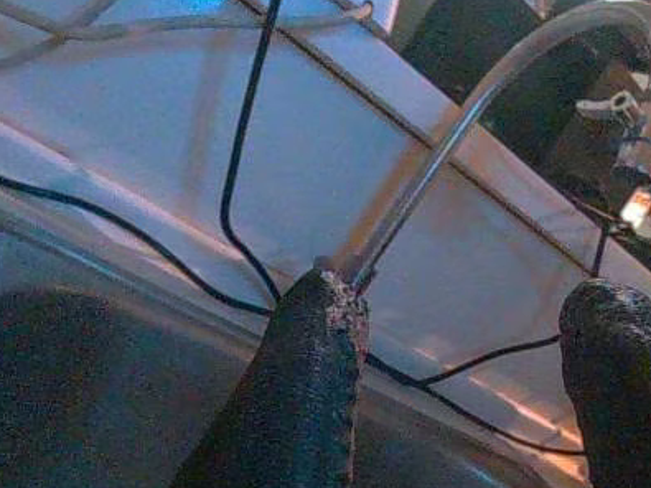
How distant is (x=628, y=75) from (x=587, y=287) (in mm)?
682

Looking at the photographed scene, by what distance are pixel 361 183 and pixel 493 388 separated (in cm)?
29.0

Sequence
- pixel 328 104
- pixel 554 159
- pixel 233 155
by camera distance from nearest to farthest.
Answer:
pixel 233 155 < pixel 328 104 < pixel 554 159

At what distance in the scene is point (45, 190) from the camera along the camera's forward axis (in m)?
0.50

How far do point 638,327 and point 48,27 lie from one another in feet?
1.38

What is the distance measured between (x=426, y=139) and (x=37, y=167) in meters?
0.30

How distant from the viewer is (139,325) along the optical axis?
44.8cm

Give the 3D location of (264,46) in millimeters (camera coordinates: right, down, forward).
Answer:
(-39, -126, 436)

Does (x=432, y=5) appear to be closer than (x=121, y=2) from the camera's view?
No

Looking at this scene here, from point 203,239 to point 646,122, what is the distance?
0.34m

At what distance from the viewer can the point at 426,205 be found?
0.61m

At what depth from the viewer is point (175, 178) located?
0.53 m

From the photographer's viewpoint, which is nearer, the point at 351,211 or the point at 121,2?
the point at 121,2

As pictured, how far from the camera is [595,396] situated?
0.272ft

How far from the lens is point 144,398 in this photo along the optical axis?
0.46 meters

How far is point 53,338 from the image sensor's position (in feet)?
1.34

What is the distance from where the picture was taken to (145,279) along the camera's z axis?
49.7 cm

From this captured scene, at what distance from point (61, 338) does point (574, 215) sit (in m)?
0.48

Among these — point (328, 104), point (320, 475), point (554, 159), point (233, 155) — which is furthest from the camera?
point (554, 159)

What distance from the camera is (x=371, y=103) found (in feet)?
1.81

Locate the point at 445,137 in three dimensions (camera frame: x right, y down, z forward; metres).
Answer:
(0.096, -0.086, 0.532)

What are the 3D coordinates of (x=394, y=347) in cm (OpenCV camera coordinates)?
(6.6, 10.3, 64.2)

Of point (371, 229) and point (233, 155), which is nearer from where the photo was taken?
point (233, 155)
